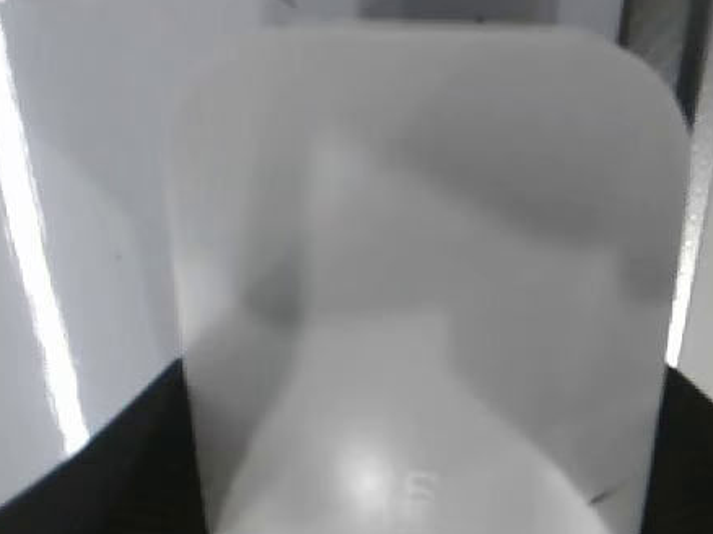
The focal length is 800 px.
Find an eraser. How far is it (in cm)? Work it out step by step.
Position in the image: (422, 235)
Edge pixels: (186, 340), (664, 340)
Size in pixels = 664 - 186 = 478 px
Physical size: about 6.1 cm
Depth = focal length * physical size / size in pixels = 800 * 6.1 / 478 = 10.2 cm
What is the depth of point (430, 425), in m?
0.100
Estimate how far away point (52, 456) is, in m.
0.183
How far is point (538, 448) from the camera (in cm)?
10.1
